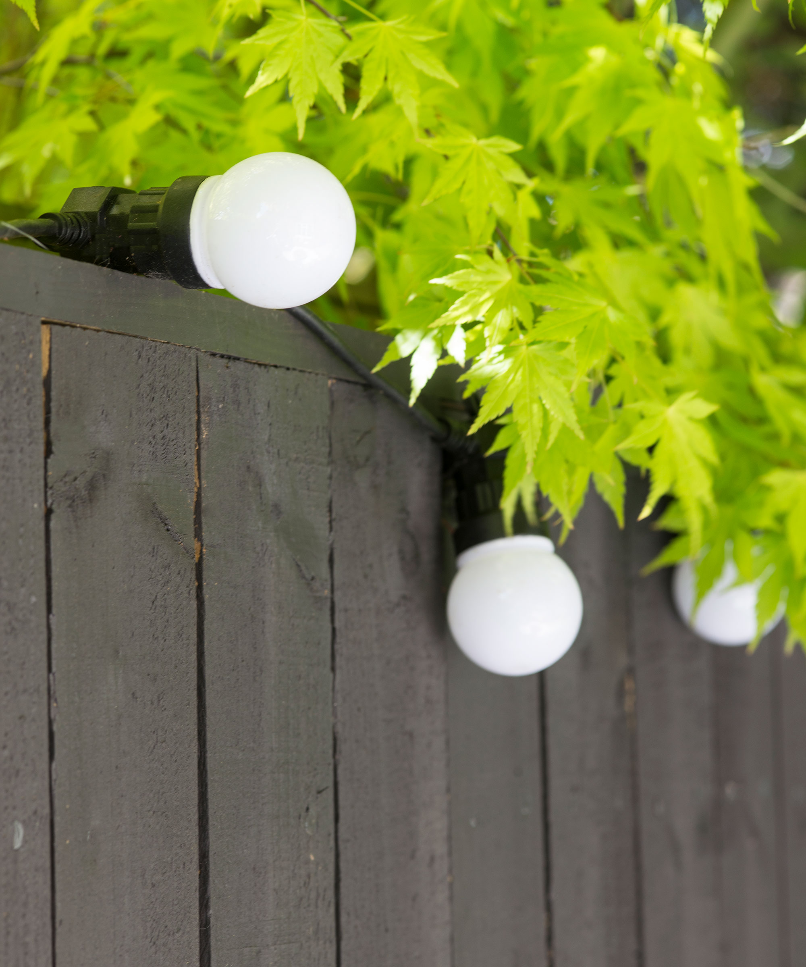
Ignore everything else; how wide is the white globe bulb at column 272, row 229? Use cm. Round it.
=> 6 cm
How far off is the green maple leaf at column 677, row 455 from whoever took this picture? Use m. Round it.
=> 0.53 m
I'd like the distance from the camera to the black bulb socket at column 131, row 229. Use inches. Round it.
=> 18 in
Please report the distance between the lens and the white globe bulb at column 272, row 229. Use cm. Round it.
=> 43 cm
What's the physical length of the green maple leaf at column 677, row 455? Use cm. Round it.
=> 6 cm
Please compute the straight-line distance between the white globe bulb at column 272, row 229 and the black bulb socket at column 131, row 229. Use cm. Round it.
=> 6 cm
